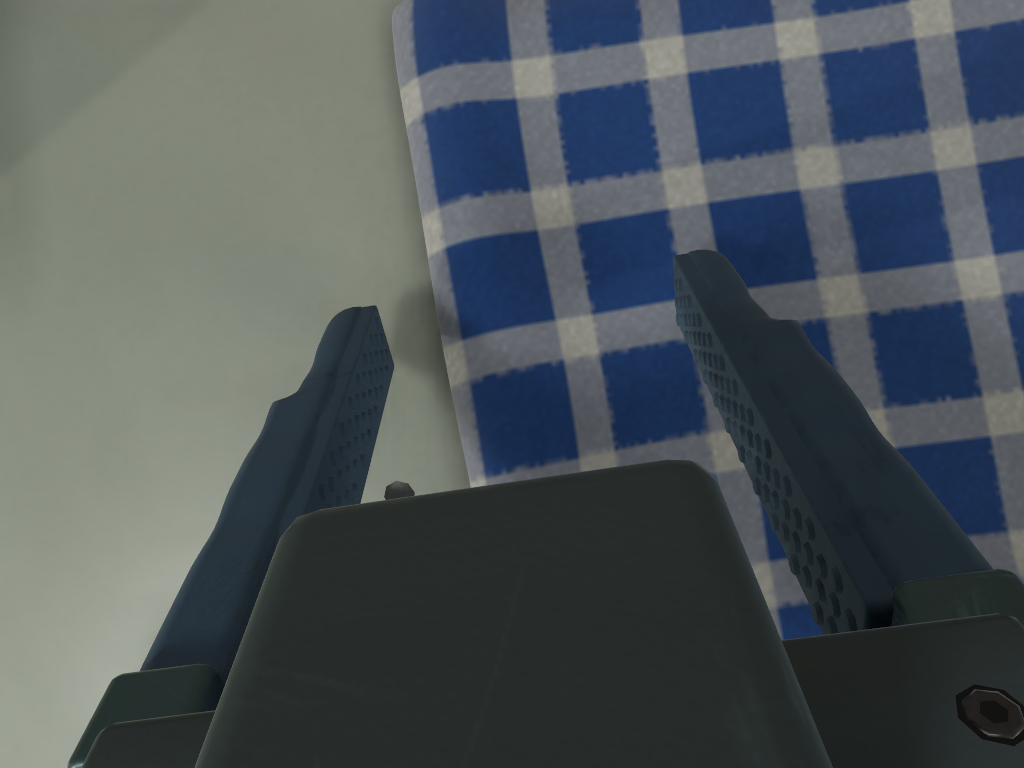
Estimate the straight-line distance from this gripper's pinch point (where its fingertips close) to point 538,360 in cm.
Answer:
1.4

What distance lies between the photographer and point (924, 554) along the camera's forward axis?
7.9cm

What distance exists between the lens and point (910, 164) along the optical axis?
0.183 m

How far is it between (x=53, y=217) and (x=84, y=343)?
35 millimetres

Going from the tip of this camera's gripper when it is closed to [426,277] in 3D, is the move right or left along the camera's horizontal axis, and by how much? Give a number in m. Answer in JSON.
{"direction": "left", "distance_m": 0.026}

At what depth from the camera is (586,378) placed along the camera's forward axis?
0.589 feet

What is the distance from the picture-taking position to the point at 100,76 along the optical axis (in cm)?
19.6

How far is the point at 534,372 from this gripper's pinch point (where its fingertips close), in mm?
16

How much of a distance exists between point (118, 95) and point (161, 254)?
1.78 inches

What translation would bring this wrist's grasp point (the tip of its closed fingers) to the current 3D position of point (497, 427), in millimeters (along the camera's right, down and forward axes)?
(-7, 27, 6)

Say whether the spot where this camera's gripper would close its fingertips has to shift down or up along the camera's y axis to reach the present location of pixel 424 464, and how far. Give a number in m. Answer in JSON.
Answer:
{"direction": "down", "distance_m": 0.037}

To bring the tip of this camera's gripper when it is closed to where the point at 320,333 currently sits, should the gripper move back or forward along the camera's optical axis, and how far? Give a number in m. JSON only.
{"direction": "forward", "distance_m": 0.022}

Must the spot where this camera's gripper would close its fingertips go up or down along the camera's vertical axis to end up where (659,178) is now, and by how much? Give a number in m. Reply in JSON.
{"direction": "up", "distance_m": 0.036}

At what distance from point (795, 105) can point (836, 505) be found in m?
0.133

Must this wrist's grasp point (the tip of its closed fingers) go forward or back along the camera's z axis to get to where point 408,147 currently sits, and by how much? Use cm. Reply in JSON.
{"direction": "forward", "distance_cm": 2.4}

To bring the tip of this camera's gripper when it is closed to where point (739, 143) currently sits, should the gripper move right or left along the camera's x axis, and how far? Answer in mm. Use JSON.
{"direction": "right", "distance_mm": 54}

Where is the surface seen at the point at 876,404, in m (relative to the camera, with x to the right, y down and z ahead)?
(0.090, 0.005, 0.180)

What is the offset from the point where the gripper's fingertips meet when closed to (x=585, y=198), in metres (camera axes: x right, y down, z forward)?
(0.015, -0.031, 0.017)

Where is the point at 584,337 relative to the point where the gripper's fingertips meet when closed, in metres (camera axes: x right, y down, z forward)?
(0.014, 0.005, 0.013)

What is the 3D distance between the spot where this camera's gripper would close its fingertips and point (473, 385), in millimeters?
23
